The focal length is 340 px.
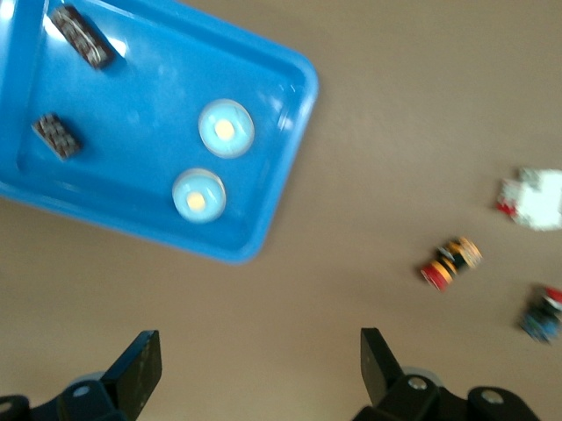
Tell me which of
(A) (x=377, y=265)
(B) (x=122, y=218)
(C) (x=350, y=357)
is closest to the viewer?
(B) (x=122, y=218)

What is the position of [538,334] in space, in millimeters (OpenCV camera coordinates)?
(387, 186, 509)

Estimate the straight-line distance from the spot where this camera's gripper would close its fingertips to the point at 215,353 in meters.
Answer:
0.378

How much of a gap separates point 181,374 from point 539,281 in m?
0.569

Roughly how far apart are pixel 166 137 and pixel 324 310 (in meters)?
0.324

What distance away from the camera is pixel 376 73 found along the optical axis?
16.62 inches

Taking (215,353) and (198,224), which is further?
(215,353)

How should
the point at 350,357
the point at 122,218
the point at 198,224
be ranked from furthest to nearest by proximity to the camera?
the point at 350,357 > the point at 198,224 > the point at 122,218

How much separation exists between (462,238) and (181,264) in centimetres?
40.2

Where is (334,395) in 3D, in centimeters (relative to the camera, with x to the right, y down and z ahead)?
(8.2, 29.4, 54.1)

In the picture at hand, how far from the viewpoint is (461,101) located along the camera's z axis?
0.442m

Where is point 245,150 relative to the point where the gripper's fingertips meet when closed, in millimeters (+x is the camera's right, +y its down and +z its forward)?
(-34, -133, 240)

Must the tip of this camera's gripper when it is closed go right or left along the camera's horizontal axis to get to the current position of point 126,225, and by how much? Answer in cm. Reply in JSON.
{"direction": "left", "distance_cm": 17.7}

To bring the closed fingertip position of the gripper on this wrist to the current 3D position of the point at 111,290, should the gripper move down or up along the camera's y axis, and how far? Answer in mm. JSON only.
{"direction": "down", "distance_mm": 47}

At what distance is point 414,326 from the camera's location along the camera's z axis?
523 millimetres

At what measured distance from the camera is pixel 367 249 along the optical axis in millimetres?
481

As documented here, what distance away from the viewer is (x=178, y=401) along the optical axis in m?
0.513

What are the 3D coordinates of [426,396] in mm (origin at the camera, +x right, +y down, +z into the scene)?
(42, 54, 98)

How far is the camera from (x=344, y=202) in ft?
1.510

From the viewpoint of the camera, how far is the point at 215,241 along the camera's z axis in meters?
0.436

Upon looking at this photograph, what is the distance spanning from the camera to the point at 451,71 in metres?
0.431

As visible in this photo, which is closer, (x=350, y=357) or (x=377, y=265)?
(x=377, y=265)

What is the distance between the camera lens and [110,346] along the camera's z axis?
0.479 meters

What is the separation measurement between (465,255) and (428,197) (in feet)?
0.315

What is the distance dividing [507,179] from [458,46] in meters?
0.195

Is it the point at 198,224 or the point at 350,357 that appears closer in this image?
the point at 198,224

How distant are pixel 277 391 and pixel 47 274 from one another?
0.371 meters
